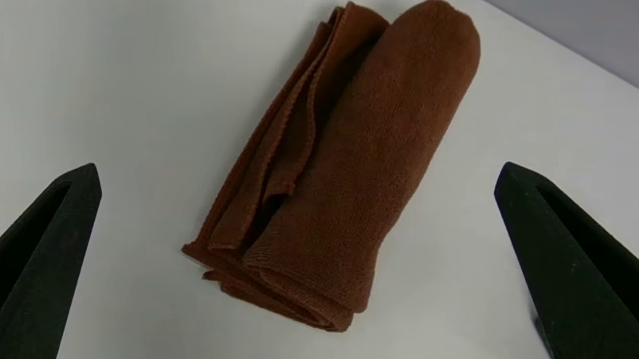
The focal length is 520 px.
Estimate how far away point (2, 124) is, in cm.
26.8
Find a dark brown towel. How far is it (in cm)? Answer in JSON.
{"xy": [331, 165], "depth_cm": 22.5}
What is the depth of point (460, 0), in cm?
30.8
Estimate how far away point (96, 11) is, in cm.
28.4
